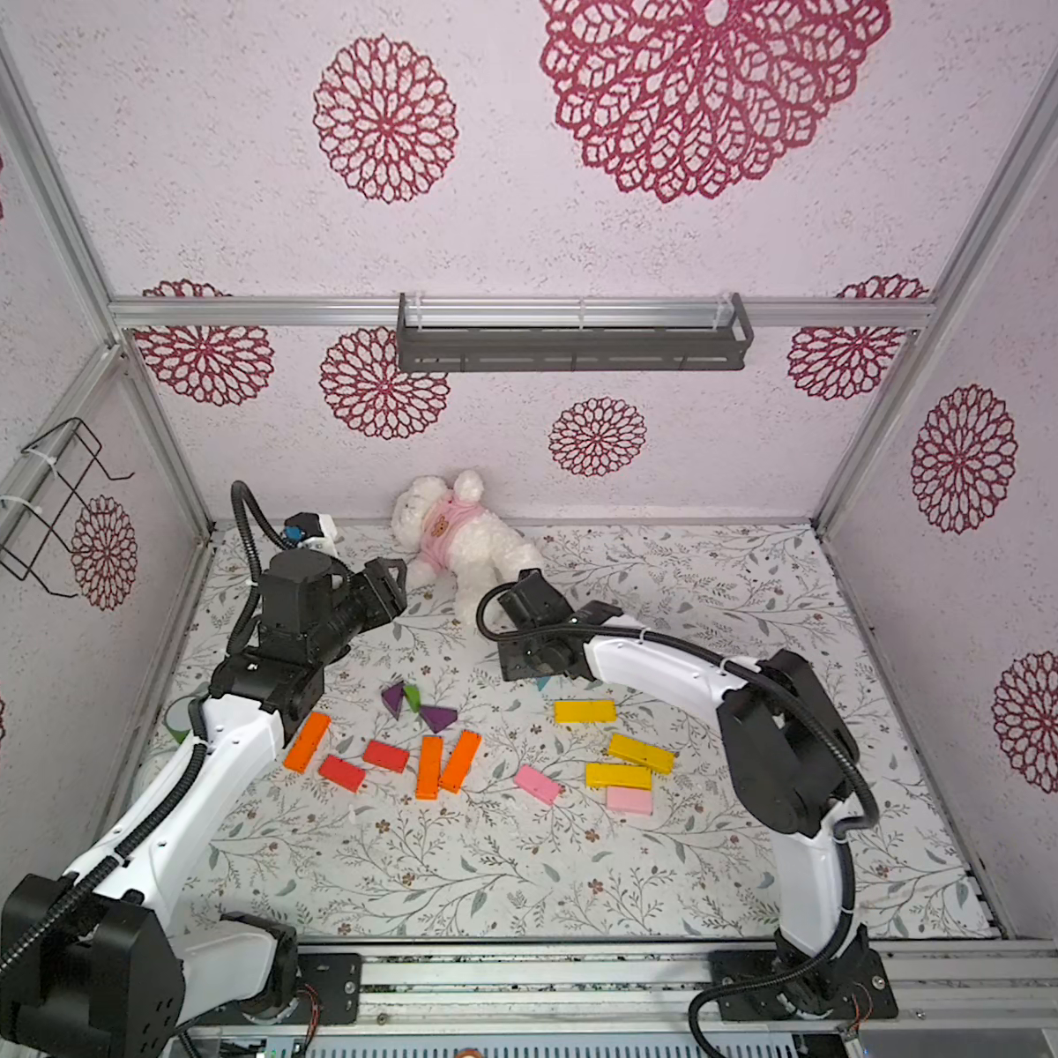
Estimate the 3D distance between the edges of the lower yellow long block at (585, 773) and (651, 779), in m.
0.09
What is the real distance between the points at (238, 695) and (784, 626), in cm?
88.7
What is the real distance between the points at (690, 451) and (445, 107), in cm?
65.9
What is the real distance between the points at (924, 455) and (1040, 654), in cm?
35.6
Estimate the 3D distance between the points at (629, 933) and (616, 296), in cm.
85.0
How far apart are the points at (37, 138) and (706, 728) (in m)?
1.15
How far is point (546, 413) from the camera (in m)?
1.11
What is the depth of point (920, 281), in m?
0.93
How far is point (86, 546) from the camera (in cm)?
92.8
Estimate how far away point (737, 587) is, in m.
1.15
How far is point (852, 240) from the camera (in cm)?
88.8
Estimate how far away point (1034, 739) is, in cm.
81.8
